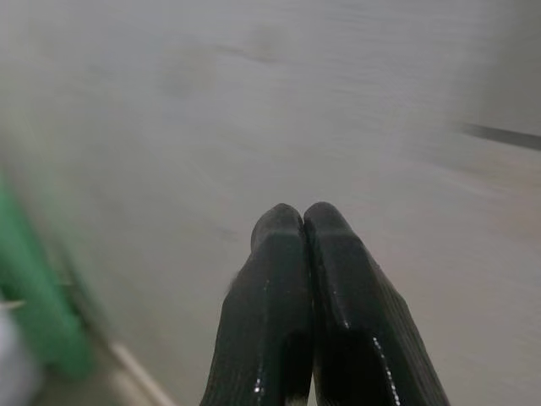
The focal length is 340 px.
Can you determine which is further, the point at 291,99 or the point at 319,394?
the point at 291,99

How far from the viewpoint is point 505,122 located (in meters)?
0.19

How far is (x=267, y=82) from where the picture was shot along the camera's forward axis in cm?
30.7

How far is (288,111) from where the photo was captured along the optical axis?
30.0cm

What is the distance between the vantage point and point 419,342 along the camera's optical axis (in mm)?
62

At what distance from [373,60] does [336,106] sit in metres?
0.04

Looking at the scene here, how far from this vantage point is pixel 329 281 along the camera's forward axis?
0.06 metres

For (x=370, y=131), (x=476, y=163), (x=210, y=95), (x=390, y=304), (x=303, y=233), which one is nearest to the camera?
(x=390, y=304)

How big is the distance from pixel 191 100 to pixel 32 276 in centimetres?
83.9

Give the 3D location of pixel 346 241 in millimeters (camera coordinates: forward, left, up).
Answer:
(73, -16, -9)

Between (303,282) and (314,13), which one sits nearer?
(303,282)

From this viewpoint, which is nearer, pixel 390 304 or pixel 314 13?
pixel 390 304

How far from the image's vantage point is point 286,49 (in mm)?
280

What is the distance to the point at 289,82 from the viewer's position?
0.29 metres

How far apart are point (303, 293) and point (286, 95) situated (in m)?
0.26

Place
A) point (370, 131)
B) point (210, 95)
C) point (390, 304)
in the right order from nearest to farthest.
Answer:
point (390, 304) < point (370, 131) < point (210, 95)

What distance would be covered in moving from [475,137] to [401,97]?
52mm

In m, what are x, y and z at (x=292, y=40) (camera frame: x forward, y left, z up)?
(0.272, -0.018, 0.126)

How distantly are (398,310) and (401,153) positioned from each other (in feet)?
0.65

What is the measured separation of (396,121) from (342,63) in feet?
0.19

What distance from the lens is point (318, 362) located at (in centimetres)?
6.5

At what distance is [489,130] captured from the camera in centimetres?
19.9

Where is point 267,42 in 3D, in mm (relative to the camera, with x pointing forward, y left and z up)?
(292, 2, 133)
